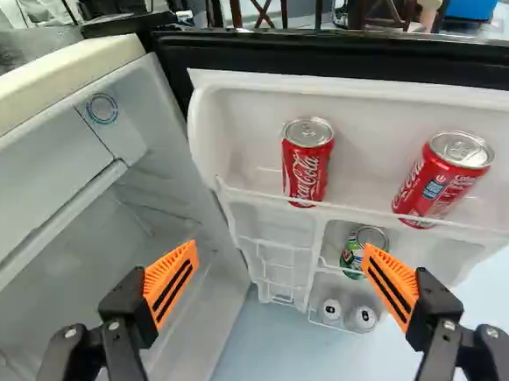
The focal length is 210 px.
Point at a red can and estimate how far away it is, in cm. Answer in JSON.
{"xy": [455, 158], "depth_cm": 18.4}
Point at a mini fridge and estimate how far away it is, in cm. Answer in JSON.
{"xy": [135, 151], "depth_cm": 33.3}
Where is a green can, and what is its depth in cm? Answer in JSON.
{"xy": [363, 234], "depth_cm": 34.2}
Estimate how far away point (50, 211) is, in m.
0.24
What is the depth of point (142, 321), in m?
0.11
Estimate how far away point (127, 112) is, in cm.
29.8
